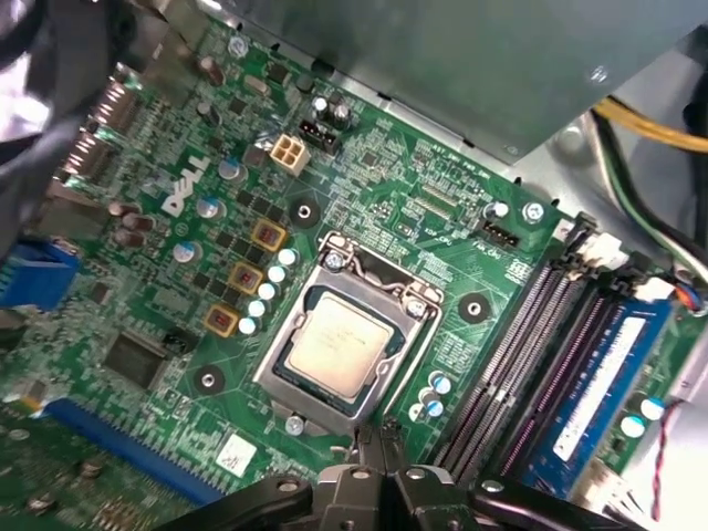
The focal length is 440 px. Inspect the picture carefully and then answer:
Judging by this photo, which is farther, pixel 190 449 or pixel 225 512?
pixel 190 449

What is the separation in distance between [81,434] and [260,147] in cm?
12.6

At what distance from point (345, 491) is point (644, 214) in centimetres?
14.8

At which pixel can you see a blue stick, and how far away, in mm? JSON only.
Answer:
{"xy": [603, 382], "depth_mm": 146}

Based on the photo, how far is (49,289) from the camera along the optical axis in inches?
6.40

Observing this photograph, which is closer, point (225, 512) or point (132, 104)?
point (225, 512)

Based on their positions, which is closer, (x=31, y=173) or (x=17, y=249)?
(x=31, y=173)

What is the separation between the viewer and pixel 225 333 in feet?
0.533

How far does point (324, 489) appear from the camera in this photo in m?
0.104

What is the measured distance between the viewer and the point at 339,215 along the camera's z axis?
0.561 feet

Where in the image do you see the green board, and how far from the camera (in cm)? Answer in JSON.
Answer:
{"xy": [443, 231], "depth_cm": 17.0}

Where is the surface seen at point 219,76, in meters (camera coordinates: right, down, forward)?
(-0.053, -0.076, 0.169)

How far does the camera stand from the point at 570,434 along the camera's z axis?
0.147 m

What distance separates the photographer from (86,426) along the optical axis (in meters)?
0.161

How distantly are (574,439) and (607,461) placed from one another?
3.8cm

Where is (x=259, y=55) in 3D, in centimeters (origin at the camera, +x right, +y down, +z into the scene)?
(-3.8, -8.5, 17.2)

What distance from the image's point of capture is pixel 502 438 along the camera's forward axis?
165 millimetres

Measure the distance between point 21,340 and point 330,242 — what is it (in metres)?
0.129

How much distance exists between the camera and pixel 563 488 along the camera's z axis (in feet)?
0.452

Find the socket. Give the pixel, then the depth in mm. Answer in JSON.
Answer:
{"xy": [290, 391], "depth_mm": 165}
